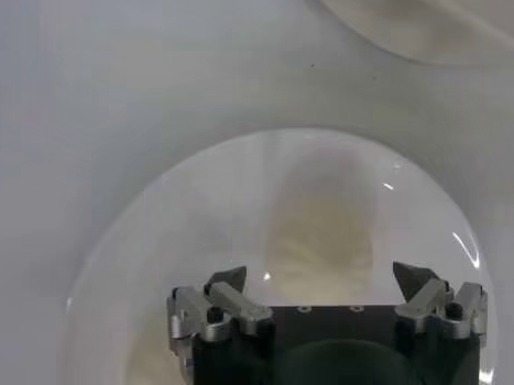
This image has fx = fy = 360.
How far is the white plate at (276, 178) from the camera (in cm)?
24.9
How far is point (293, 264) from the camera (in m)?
0.27
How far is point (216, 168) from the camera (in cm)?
24.9
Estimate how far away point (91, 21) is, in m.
0.25
